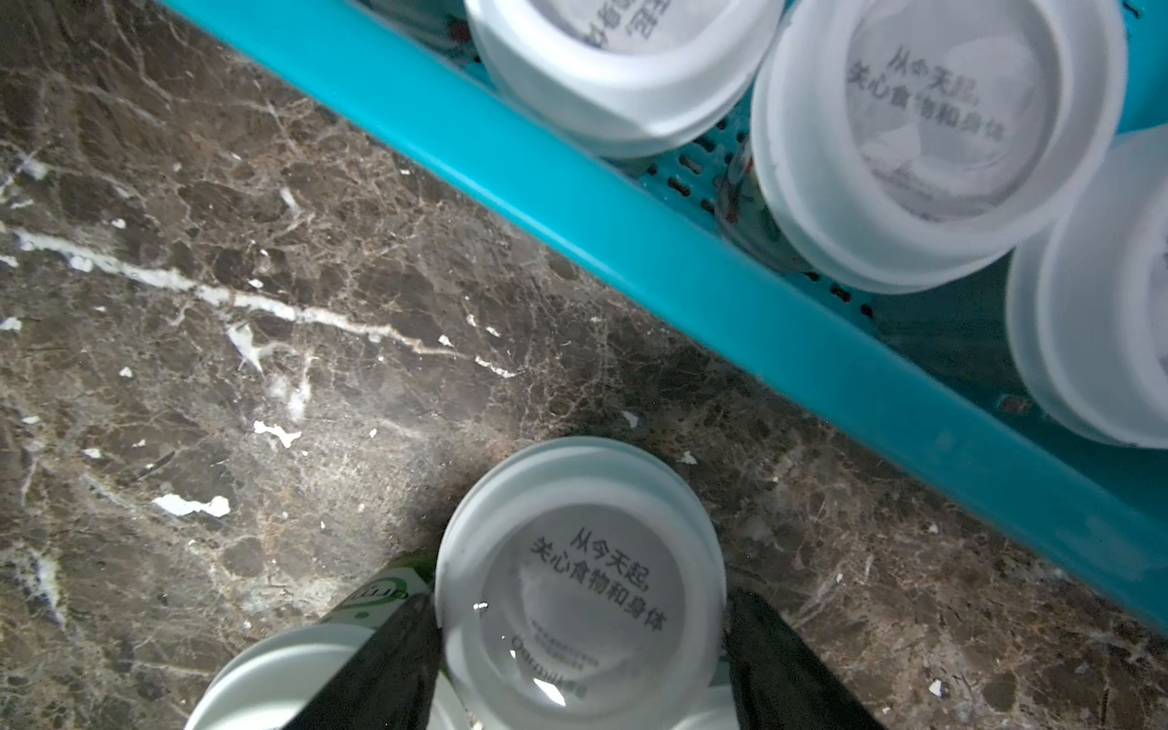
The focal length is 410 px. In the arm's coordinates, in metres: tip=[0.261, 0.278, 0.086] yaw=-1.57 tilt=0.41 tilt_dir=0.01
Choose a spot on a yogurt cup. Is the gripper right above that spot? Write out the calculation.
Yogurt cup: pixel (581, 584)
Spot straight below the gripper: (580, 605)
Gap right in the picture ~ 0.000 m
Gap up in the picture ~ 0.005 m
Picture right, in the arm's axes = (cos(yaw), sin(yaw)) = (cos(-1.57), sin(-1.57)) = (0.001, -1.000)
Picture up, in the arm's axes = (-sin(yaw), cos(yaw)) = (1.000, 0.001)
Move = gap right * picture right + gap up * picture up = 0.000 * (0.001, -1.000) + 0.005 * (1.000, 0.001) = (0.005, 0.000) m
New position = tip + move = (0.261, 0.278) + (0.005, 0.000) = (0.266, 0.278) m
Distance to move = sqrt(0.005**2 + 0.000**2) = 0.005 m
Lined up (within 0.02 m)? 0.005 < 0.02, so yes
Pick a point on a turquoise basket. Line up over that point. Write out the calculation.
Turquoise basket: pixel (1060, 518)
Spot straight below the gripper: (580, 605)
Gap right in the picture ~ 0.076 m
Gap up in the picture ~ 0.032 m
Picture right, in the arm's axes = (cos(yaw), sin(yaw)) = (cos(-1.57), sin(-1.57)) = (0.001, -1.000)
Picture up, in the arm's axes = (-sin(yaw), cos(yaw)) = (1.000, 0.001)
Move = gap right * picture right + gap up * picture up = 0.076 * (0.001, -1.000) + 0.032 * (1.000, 0.001) = (0.032, -0.076) m
New position = tip + move = (0.261, 0.278) + (0.032, -0.076) = (0.293, 0.202) m
Distance to move = sqrt(0.032**2 + (-0.076)**2) = 0.082 m
Lined up before the move (within 0.02 m)? 0.082 >= 0.02, so no
